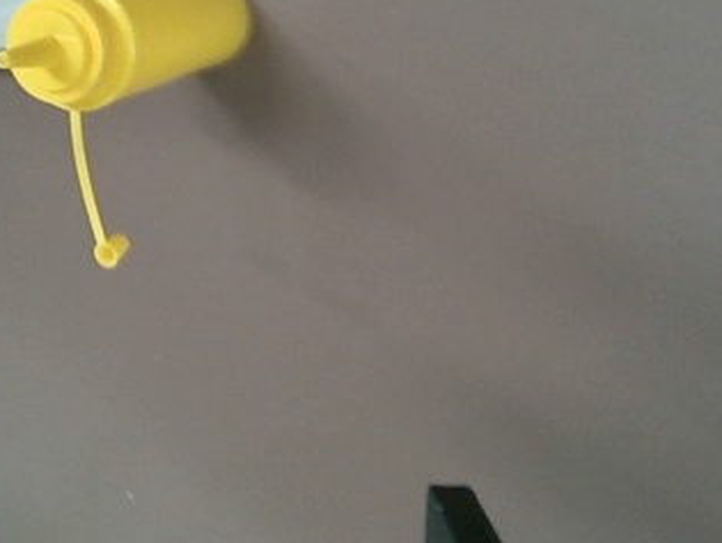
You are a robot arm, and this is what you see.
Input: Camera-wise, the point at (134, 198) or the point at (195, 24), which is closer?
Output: The point at (195, 24).
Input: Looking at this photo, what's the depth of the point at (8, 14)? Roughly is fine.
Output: About 42 centimeters.
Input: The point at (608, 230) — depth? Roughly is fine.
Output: About 43 centimeters.
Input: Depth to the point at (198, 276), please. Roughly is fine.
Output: About 48 centimeters.
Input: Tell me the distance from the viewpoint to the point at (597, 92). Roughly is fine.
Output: About 41 centimeters.
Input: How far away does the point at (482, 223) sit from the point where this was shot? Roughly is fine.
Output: About 44 centimeters.
